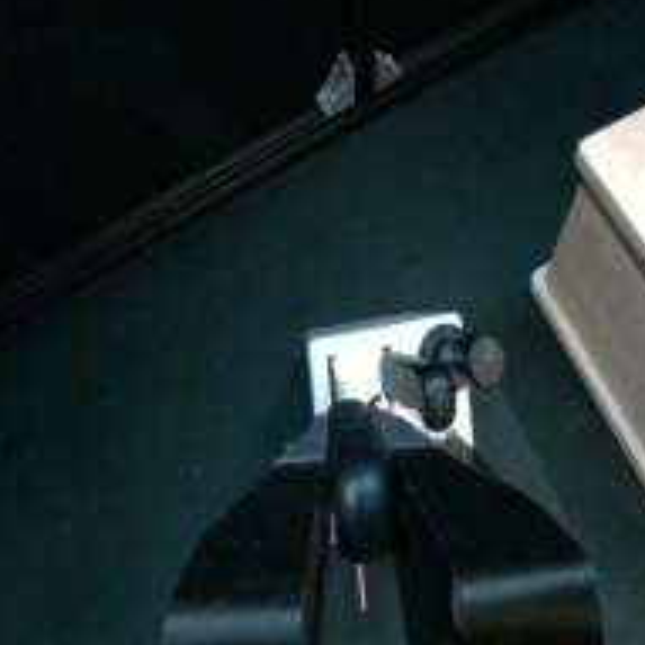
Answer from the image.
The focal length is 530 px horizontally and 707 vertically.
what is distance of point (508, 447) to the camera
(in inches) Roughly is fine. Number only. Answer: 14
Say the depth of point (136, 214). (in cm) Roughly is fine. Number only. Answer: 46
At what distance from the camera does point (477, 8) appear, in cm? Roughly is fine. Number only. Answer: 53
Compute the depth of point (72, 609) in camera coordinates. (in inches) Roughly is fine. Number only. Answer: 14
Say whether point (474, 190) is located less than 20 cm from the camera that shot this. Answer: nope
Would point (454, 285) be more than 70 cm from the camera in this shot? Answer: nope
